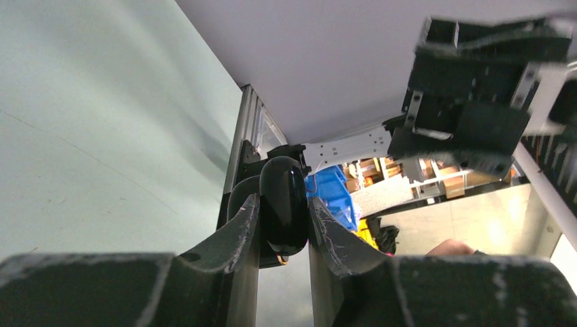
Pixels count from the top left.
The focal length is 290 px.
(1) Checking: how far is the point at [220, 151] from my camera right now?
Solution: Approximately 24.5 inches.
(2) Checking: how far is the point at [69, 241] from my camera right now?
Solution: Approximately 12.0 inches.
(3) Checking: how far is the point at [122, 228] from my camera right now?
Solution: Approximately 14.4 inches.
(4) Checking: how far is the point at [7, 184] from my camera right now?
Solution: Approximately 10.7 inches.
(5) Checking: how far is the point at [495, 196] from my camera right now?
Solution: Approximately 145.4 inches.
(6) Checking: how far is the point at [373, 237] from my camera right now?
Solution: Approximately 168.2 inches.
